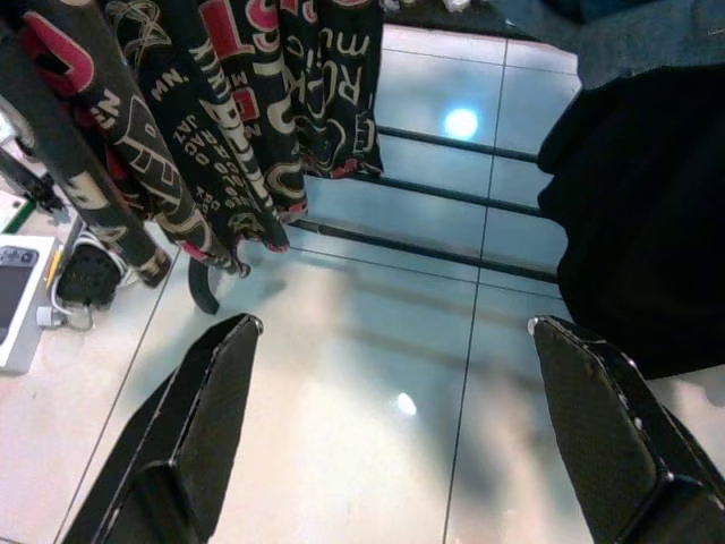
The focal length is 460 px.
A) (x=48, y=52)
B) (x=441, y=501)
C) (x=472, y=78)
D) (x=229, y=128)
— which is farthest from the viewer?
(x=472, y=78)

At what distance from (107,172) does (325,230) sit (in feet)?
1.812

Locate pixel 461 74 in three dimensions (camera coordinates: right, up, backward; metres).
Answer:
(0.205, 0.418, -0.984)

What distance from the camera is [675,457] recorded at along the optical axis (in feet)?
0.220

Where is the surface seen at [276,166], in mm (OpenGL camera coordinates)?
(-106, 124, -552)

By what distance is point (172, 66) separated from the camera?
34.3 centimetres

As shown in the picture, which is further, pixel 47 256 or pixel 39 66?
pixel 47 256

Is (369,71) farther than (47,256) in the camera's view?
No

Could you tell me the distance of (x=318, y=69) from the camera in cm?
49.4

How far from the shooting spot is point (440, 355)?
766 mm

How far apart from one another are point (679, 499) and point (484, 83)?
40.20 inches

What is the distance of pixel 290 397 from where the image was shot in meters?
0.745

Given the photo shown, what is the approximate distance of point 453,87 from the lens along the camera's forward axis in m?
0.967

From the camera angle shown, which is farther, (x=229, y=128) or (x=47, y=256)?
(x=47, y=256)

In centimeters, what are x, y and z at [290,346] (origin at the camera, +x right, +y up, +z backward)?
(-12.6, -12.9, -77.9)

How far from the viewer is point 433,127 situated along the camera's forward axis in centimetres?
92.2

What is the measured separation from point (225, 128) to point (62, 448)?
0.621 m

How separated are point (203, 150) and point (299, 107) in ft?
0.485

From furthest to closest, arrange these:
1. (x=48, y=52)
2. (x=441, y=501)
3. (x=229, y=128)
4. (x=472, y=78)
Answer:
(x=472, y=78)
(x=441, y=501)
(x=229, y=128)
(x=48, y=52)

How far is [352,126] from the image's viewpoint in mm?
617

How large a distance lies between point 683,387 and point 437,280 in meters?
0.423

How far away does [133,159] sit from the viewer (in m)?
0.320

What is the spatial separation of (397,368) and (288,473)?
0.231 meters
